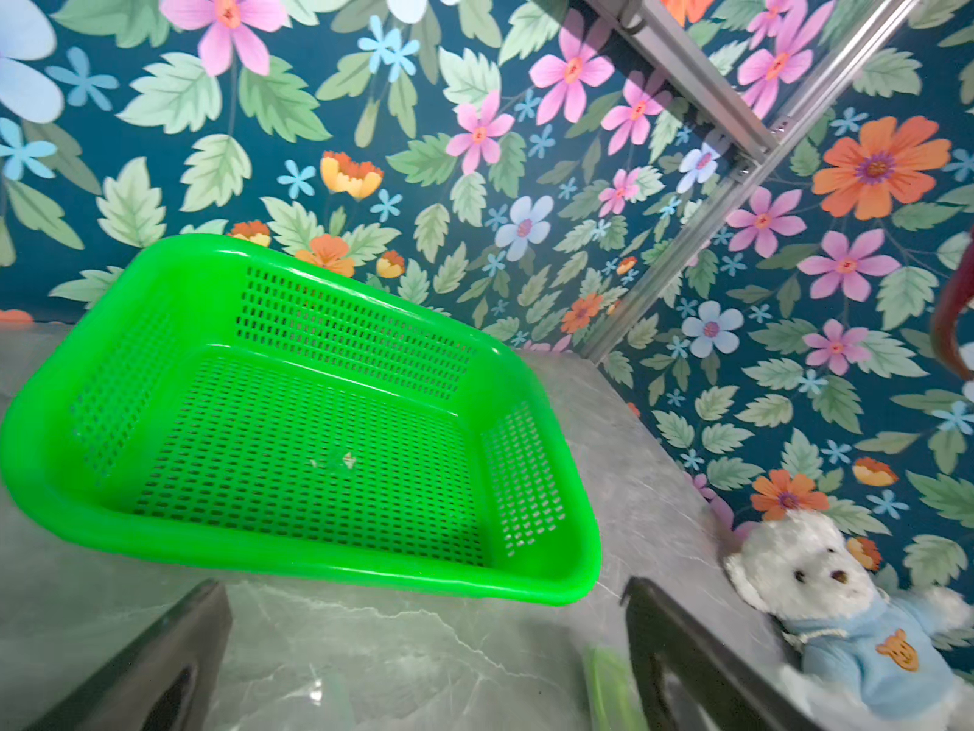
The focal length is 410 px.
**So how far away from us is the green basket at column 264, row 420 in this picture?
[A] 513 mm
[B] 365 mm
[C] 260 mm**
[B]

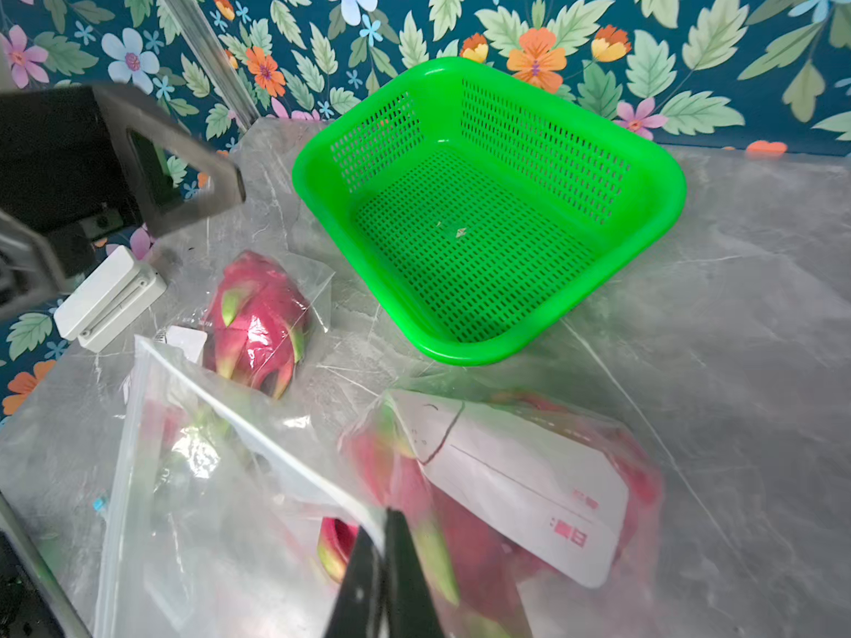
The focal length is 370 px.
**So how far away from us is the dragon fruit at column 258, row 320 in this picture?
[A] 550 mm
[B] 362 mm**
[B]

